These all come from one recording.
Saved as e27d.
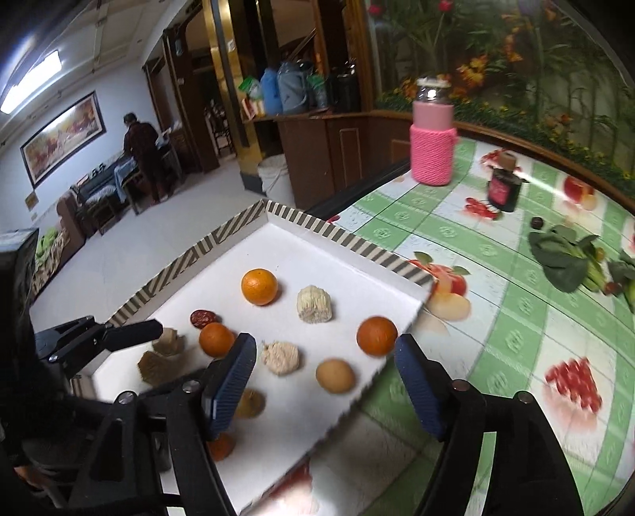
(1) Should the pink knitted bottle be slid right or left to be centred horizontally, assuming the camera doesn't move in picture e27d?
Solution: left
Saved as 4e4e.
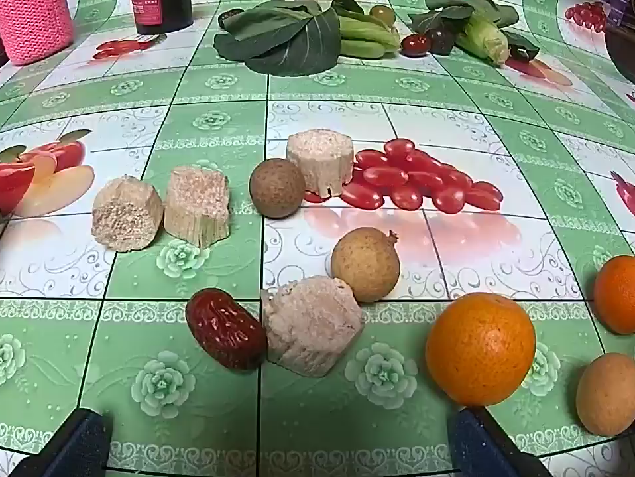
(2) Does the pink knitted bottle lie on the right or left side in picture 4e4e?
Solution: left
